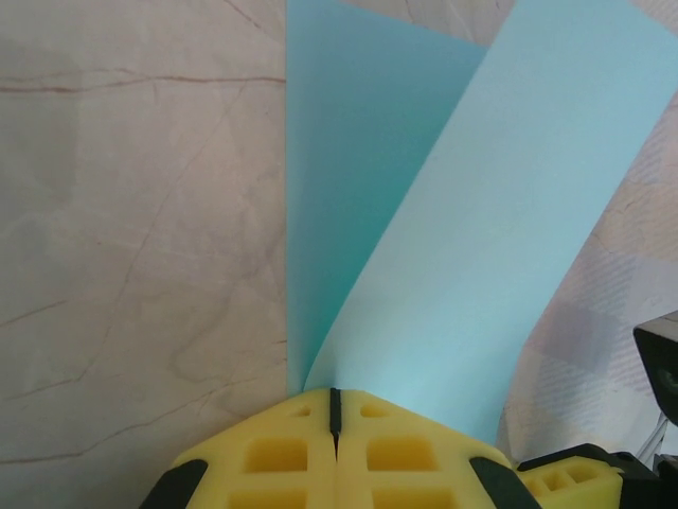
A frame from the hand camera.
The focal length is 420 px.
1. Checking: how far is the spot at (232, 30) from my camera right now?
About 0.063 m.
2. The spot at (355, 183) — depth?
About 0.085 m.
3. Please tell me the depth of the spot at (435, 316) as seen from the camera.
About 0.115 m.
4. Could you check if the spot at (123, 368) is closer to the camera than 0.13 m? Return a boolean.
True
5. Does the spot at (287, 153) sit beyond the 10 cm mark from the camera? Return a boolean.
False
